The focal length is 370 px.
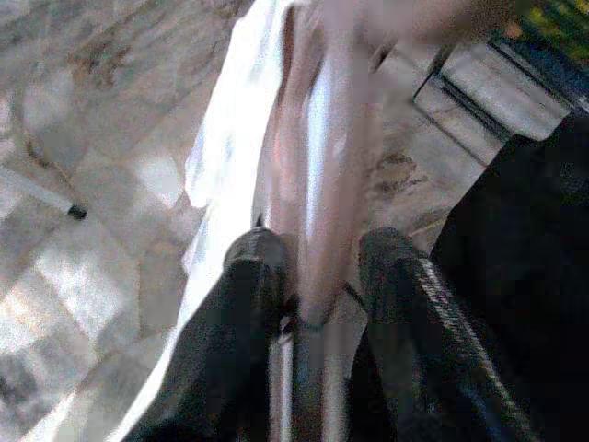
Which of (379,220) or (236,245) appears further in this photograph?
(379,220)

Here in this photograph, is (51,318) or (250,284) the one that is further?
(51,318)

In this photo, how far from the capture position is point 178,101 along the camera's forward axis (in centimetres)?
95.1

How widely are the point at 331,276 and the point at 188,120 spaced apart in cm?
93.5

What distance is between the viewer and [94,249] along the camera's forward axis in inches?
29.98

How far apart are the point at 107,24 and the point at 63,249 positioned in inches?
24.62

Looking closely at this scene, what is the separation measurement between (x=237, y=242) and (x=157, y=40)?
1.099 m

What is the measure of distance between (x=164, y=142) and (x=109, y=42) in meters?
0.328

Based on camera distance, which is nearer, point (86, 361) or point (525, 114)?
point (86, 361)

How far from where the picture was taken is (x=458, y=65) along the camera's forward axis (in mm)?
1181

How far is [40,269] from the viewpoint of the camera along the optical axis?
72.3 cm

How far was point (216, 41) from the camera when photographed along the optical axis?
3.493 feet

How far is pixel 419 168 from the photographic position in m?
1.056

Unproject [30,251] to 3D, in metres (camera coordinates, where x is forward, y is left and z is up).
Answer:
(0.731, 0.510, -0.069)

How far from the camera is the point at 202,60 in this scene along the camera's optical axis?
3.360ft

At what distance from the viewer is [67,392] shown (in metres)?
0.655

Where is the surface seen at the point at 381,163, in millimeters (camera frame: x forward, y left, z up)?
(1035, -245, 147)

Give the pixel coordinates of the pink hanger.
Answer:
[329, 212]
